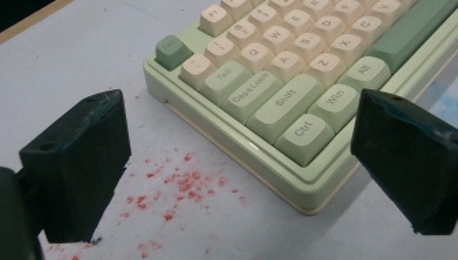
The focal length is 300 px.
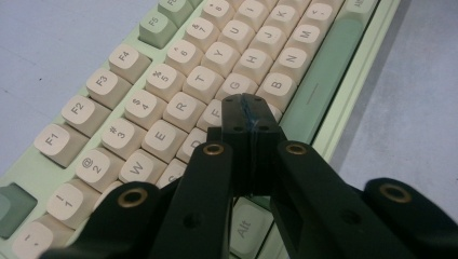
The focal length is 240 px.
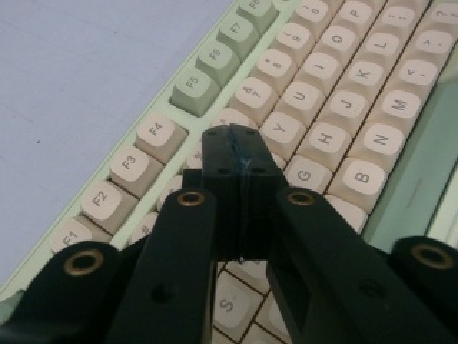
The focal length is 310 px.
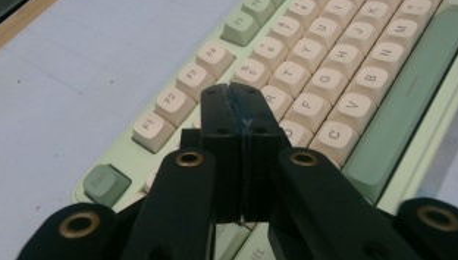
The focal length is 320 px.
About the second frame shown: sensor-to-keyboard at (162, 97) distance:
12.7 cm
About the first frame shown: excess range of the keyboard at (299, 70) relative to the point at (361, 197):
2.3 cm
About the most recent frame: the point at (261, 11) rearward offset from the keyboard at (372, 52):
2.7 cm
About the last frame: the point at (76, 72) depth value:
27.1 cm
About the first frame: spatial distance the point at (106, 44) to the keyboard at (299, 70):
20.3 cm
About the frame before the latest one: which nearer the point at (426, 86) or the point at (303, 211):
The point at (303, 211)
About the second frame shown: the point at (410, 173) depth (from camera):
12.2 cm
